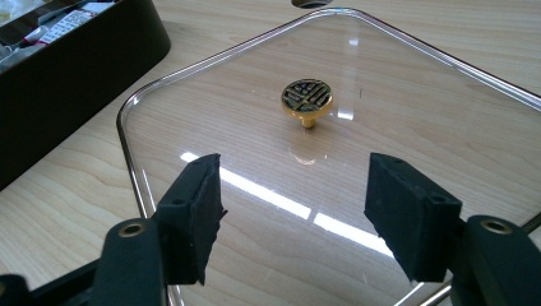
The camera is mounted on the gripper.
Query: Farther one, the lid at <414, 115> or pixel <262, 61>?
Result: Pixel <262, 61> is further.
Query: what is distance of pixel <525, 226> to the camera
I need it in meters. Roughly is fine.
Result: About 0.14 m from the camera.
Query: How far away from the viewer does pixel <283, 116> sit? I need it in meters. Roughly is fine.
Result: Approximately 0.21 m.
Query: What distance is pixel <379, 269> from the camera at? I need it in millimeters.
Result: 136 mm from the camera.
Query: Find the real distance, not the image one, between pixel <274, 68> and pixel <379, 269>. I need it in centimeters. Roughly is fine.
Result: Somewhere around 18 cm.
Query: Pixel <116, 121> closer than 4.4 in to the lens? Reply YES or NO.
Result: NO.
